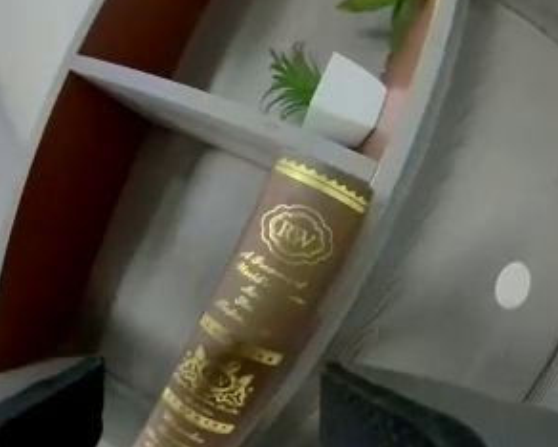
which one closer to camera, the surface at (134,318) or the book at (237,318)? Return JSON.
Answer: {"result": "book at (237,318)"}
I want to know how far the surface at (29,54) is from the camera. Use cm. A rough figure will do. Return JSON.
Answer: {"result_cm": 80}
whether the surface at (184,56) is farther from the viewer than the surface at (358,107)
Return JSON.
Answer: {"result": true}
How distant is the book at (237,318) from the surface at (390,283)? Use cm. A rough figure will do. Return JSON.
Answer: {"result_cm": 20}
